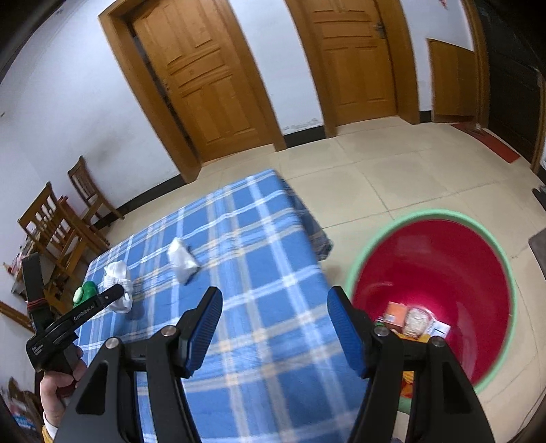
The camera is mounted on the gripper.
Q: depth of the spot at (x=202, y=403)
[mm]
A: about 149 mm
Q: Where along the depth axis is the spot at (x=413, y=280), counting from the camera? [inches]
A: about 12.8 in
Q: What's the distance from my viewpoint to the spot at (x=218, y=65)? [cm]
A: about 126.0 cm
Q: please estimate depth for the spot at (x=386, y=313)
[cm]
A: about 34.9 cm
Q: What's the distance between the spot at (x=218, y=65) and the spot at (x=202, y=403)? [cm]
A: about 197.7 cm
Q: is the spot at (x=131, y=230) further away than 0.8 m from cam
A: yes
